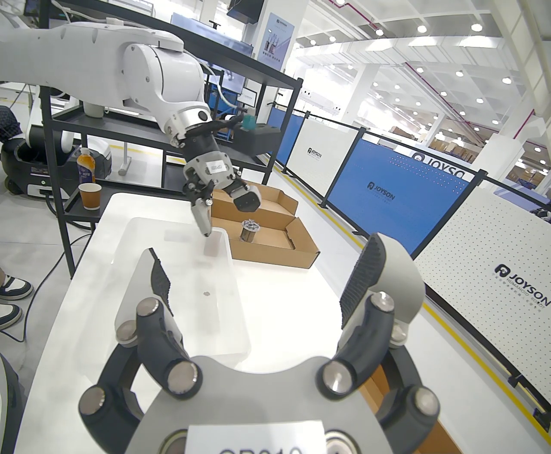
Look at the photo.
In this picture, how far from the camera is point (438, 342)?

1.3 metres

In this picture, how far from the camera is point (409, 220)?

2.0 metres

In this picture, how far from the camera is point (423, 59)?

3.3 metres

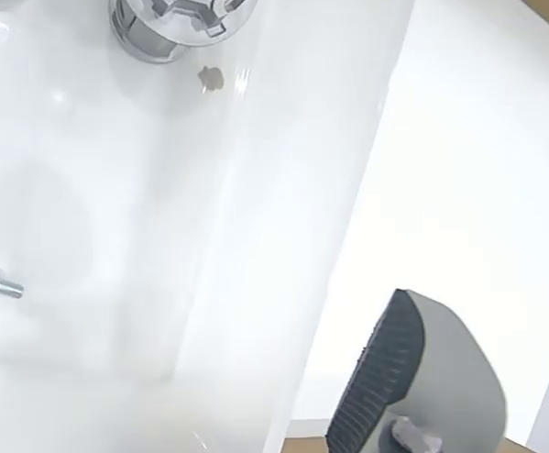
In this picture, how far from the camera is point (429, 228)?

0.3 metres

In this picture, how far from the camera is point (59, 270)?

0.2 metres

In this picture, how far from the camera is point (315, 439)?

0.3 metres

